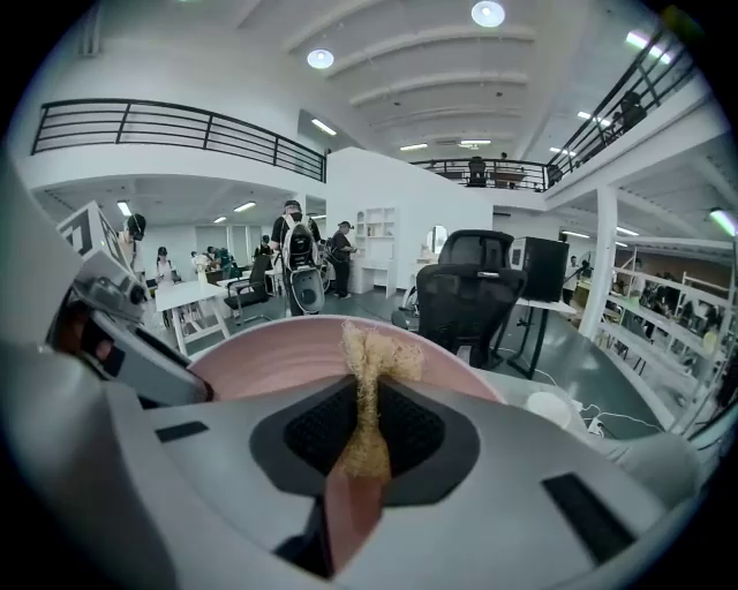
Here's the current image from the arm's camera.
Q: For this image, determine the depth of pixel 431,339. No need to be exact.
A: Close to 31 inches.
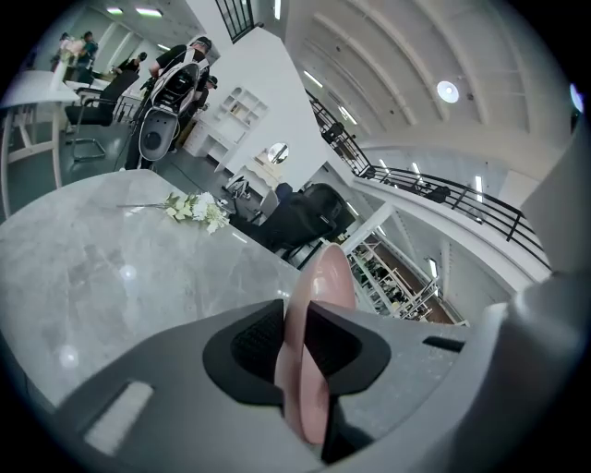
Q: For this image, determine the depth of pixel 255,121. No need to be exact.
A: Close to 101 inches.
